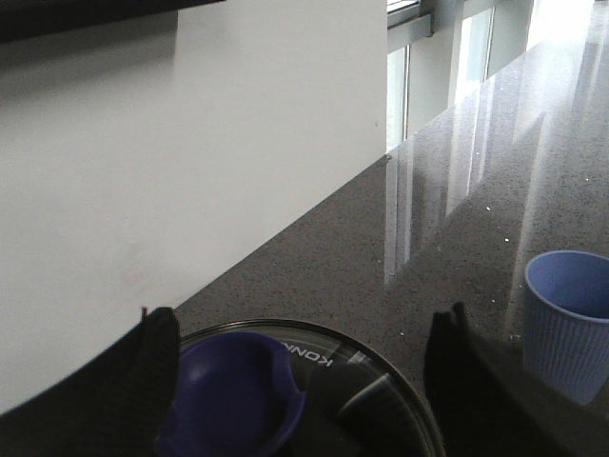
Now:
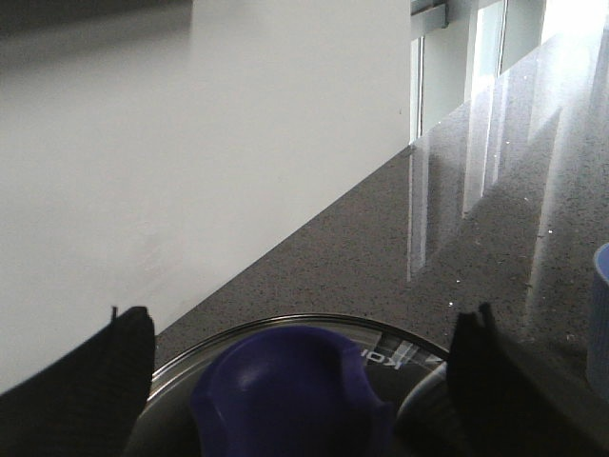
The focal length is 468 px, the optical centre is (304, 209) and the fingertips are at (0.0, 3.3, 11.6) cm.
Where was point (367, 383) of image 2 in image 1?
[292, 377]
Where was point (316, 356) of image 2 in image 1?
[255, 356]
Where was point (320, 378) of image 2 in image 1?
[255, 374]
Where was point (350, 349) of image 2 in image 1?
[281, 351]
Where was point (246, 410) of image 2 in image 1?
[194, 399]
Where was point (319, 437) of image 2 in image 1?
[248, 419]
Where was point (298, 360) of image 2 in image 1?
[240, 359]
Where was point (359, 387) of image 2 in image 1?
[284, 381]
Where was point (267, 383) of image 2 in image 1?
[213, 378]
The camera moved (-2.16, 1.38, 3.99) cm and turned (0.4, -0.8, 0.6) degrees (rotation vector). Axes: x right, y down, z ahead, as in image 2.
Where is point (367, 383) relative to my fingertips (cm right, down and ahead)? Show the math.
Match in image 1: (292, 377)
Lens distortion: small
Without the rotation = (292, 377) rotated by (-0.4, 0.8, -0.6) degrees = (300, 381)
Disparity in x = 300 - 367 = -67 px
Pixels from centre = 300 - 304 = -4 px
Depth = (focal length × move right - pixels from centre × move ahead) / disparity = (468 × (-2.16) - (-4) × 3.99) / (-67) = (-1010.88 - (-15.96)) / (-67) = -994.92 / (-67) = 14.8 cm
Right of the camera = (x - centre x) × depth / focal length = (367 - 304) × 14.8 / 468 = 2.0 cm
Down from the camera = (y - centre y) × depth / focal length = (383 - 209) × 14.8 / 468 = 5.5 cm
From the fingertips = (right, down, depth) - fingertips = (2.0, 5.5, 14.8) - (0.0, 3.3, 11.6) = (2.0, 2.2, 3.2) cm
Between the fingers? no
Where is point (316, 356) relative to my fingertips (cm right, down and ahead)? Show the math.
Match in image 1: (255, 356)
Lens distortion: small
Without the rotation = (255, 356) rotated by (-0.4, 0.8, -0.6) degrees = (263, 360)
Disparity in x = 263 - 316 = -53 px
Pixels from centre = 263 - 304 = -41 px
Depth = (focal length × move right - pixels from centre × move ahead) / disparity = (468 × (-2.16) - (-41) × 3.99) / (-53) = (-1010.88 - (-163.59)) / (-53) = -847.29 / (-53) = 16.0 cm
Right of the camera = (x - centre x) × depth / focal length = (316 - 304) × 16.0 / 468 = 0.4 cm
Down from the camera = (y - centre y) × depth / focal length = (356 - 209) × 16.0 / 468 = 5.0 cm
From the fingertips = (right, down, depth) - fingertips = (0.4, 5.0, 16.0) - (0.0, 3.3, 11.6) = (0.4, 1.7, 4.4) cm
Between the fingers? no
